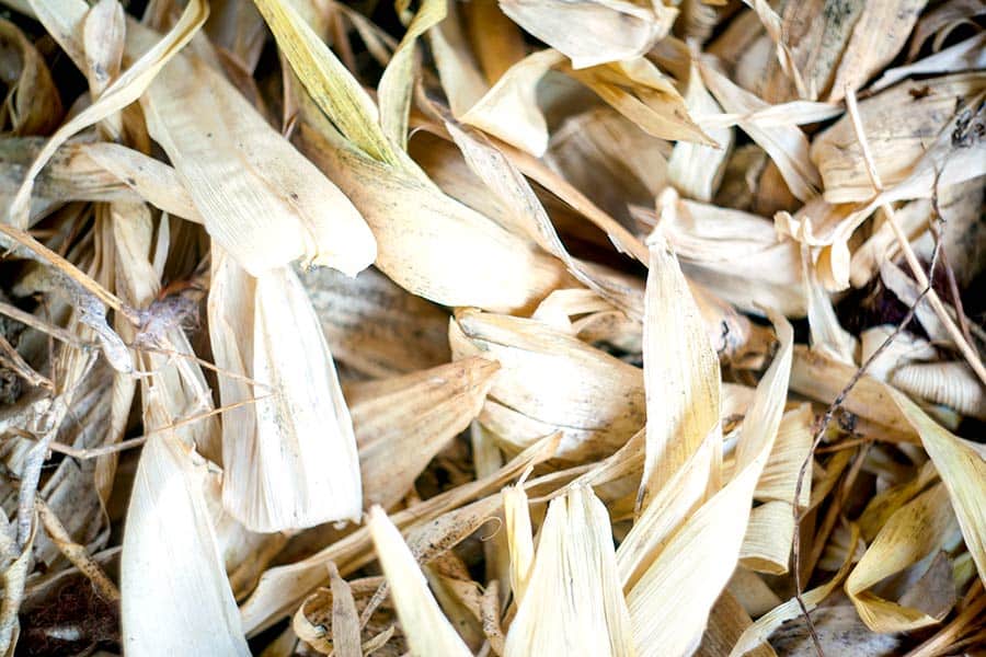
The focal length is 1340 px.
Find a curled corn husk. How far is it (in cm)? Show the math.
Pixel: (279, 404)
Opposite edges: (214, 244), (306, 525)
Size in pixels = √((306 - 214)² + (525 - 244)²) = 296 px
Real size ≈ 12.5 cm
Depth = focal length × real size / size in pixels = 1340 × 12.5 / 296 = 56.6 cm
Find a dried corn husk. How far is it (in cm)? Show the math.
Pixel: (313, 567)
Opposite edges: (241, 611), (557, 440)
Size in pixels = √((557 - 241)² + (611 - 440)²) = 359 px
Real size ≈ 15.7 cm
Depth = focal length × real size / size in pixels = 1340 × 15.7 / 359 = 58.6 cm
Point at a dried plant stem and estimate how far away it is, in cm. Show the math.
Pixel: (142, 439)
Opposite edges: (48, 448), (267, 395)
Size in pixels = √((267 - 48)² + (448 - 395)²) = 225 px
Real size ≈ 9.1 cm
Depth = focal length × real size / size in pixels = 1340 × 9.1 / 225 = 54.2 cm
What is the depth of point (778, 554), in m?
0.554
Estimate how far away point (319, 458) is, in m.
0.564
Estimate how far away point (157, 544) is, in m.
0.557
